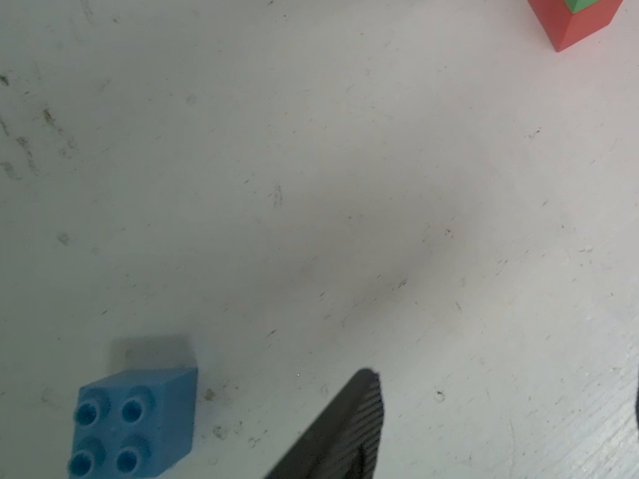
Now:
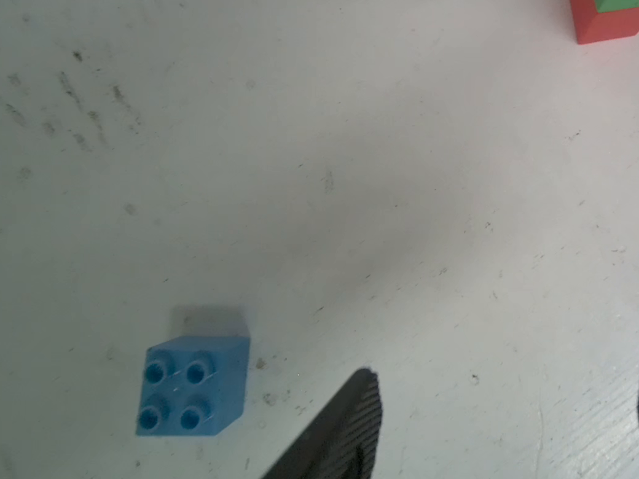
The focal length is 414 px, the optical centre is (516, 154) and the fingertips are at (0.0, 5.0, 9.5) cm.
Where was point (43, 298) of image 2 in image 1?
out of view
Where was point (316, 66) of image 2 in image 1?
[261, 77]
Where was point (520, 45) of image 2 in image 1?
[476, 45]
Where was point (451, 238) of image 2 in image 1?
[409, 248]
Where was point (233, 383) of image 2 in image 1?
[178, 418]
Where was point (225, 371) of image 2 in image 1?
[166, 406]
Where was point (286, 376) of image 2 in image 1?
[238, 406]
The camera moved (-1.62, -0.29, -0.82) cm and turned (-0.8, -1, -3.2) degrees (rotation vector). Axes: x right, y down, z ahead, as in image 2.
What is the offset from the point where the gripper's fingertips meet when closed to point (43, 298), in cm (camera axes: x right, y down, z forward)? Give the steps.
Match in image 1: out of view, so can't triangulate
Estimated depth ~ 18.7 cm
Right of the camera ~ -21.4 cm
Down from the camera ~ 6.1 cm
From the fingertips = (right, down, depth) - fingertips = (-21.4, 6.1, 18.7) - (0.0, 5.0, 9.5) = (-21.4, 1.1, 9.2) cm
If I closed now, would that point be between the fingertips? no
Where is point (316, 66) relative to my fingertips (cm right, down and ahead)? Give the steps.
Match in image 1: (261, 77)
Lens distortion: small
Corrected for the turn = (261, 77) rotated by (0.8, 1, 3.2) degrees = (275, 58)
Shift in x = 275 - 316 = -41 px
Pixels from centre = 275 - 516 = -241 px
Depth = (focal length * move right - pixels from centre * move ahead) / shift = (414 * (-1.62) - (-241) * (-0.82)) / (-41) = (-670.68 - 197.62) / (-41) = -868.3 / (-41) = 21.2 cm
Right of the camera ~ -10.2 cm
Down from the camera ~ -4.2 cm
From the fingertips = (right, down, depth) - fingertips = (-10.2, -4.2, 21.2) - (0.0, 5.0, 9.5) = (-10.2, -9.2, 11.7) cm
If I closed now, would that point be between the fingertips? no
